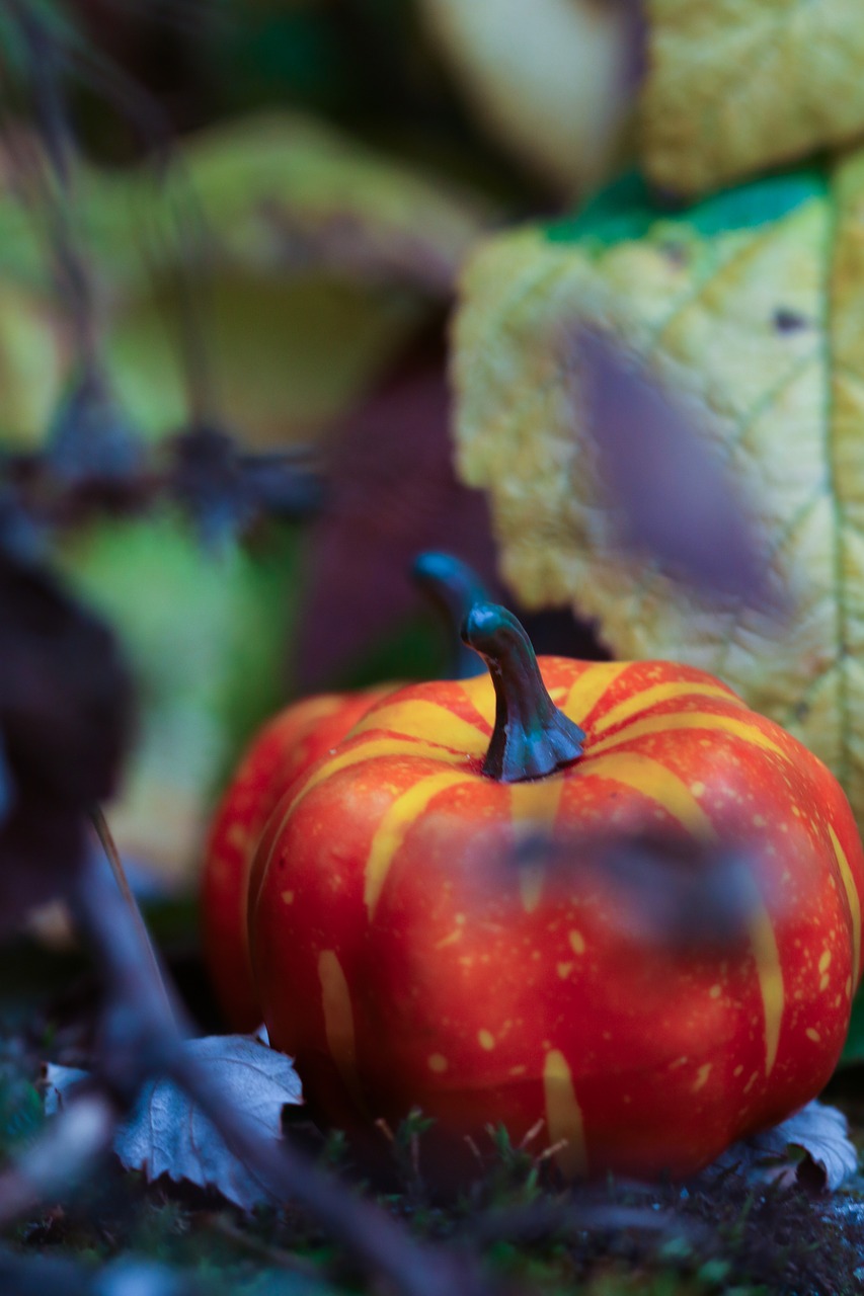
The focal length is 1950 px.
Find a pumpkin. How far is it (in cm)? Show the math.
Location: (280, 774)
Edge pixels: (206, 961), (439, 556)
Apparent span = sqrt((439 - 206)^2 + (961 - 556)^2) = 467 px
True span ≈ 6.1 cm
Depth = focal length * true span / apparent span = 1950 * 6.1 / 467 = 25.5 cm
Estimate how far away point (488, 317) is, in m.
0.30
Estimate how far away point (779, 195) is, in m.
0.30
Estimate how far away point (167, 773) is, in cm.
36.0
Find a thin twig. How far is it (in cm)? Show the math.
Location: (124, 885)
Edge pixels: (95, 805), (167, 999)
Apparent span = sqrt((167 - 95)^2 + (999 - 805)^2) = 207 px
True span ≈ 2.3 cm
Depth = focal length * true span / apparent span = 1950 * 2.3 / 207 = 21.7 cm
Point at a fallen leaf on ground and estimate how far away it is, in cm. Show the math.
Location: (187, 1126)
Edge pixels: (50, 1114), (301, 1101)
Apparent span = sqrt((301 - 50)^2 + (1114 - 1101)^2) = 251 px
True span ≈ 2.7 cm
Depth = focal length * true span / apparent span = 1950 * 2.7 / 251 = 21.0 cm
